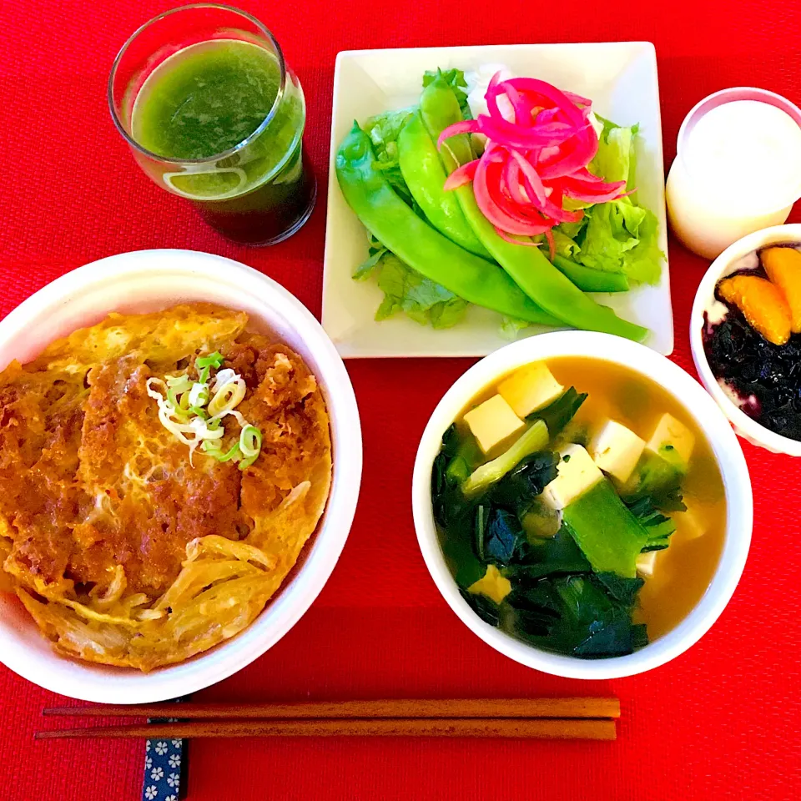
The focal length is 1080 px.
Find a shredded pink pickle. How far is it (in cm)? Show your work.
Position in the image: (532, 158)
Endpoints: (524, 78), (551, 257)
Apparent size = √((551 − 524)² + (257 − 78)²) = 181 px
Real size ≈ 7.3 cm
Distance from the camera = focal length × real size / apparent size = 1080 × 7.3 / 181 = 43.6 cm
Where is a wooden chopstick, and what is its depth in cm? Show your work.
Position in the image: (356, 730)
Endpoints: (39, 734), (615, 730)
Apparent size = √((615 − 39)² + (734 − 730)²) = 576 px
Real size ≈ 21.5 cm
Distance from the camera = focal length × real size / apparent size = 1080 × 21.5 / 576 = 40.3 cm
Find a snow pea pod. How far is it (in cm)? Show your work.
Position in the image: (513, 254)
Endpoints: (420, 101), (638, 341)
Apparent size = √((638 − 420)² + (341 − 101)²) = 324 px
Real size ≈ 13.1 cm
Distance from the camera = focal length × real size / apparent size = 1080 × 13.1 / 324 = 43.7 cm
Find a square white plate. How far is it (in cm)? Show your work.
Position in the image: (400, 89)
Endpoints: (323, 299), (656, 62)
Apparent size = √((656 − 323)² + (299 − 62)²) = 409 px
Real size ≈ 17.5 cm
Distance from the camera = focal length × real size / apparent size = 1080 × 17.5 / 409 = 46.2 cm
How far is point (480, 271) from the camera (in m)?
0.45
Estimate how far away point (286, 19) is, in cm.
50.4
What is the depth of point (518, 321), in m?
0.45
